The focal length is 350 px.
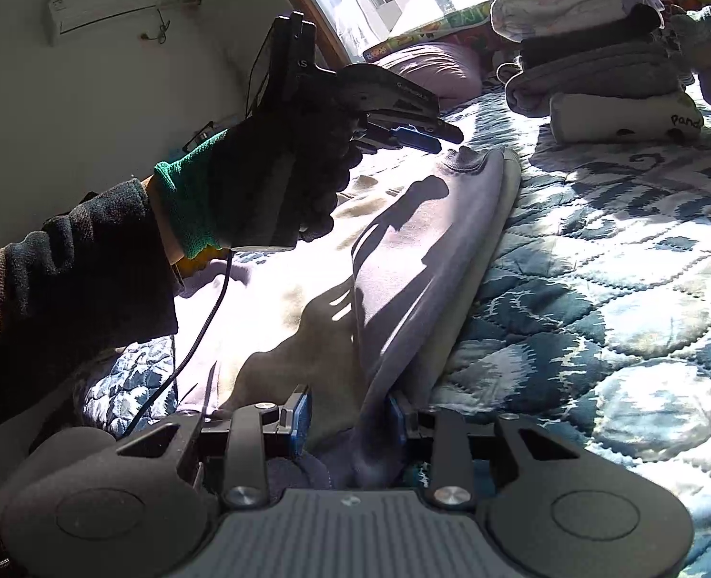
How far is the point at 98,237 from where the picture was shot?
0.175 meters

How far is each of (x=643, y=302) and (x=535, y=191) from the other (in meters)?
0.177

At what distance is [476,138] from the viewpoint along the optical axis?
1.652 ft

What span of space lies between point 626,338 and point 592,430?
47mm

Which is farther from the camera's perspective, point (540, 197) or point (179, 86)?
point (179, 86)

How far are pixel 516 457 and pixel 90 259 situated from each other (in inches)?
9.00

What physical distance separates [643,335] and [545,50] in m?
0.401

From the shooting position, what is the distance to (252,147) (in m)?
0.211

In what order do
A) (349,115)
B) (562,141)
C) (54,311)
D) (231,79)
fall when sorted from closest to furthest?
(54,311), (349,115), (562,141), (231,79)

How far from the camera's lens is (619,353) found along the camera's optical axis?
118 millimetres

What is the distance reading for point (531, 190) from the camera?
286 millimetres

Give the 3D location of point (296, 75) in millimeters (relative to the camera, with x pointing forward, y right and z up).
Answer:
(209, -39, 147)

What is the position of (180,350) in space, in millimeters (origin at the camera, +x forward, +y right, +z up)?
(345, -188, -64)

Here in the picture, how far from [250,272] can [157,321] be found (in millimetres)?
214

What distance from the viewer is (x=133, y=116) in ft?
5.100

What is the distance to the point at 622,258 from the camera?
6.31 inches

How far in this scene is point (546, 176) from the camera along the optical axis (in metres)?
0.297

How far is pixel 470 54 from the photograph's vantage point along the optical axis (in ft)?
4.271

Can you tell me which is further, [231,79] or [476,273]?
[231,79]

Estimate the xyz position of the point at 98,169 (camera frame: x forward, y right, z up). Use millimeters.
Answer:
(1420, -1331, 646)

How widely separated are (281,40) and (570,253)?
0.238m

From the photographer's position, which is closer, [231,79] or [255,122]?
[255,122]

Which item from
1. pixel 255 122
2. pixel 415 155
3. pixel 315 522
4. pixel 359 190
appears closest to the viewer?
pixel 315 522
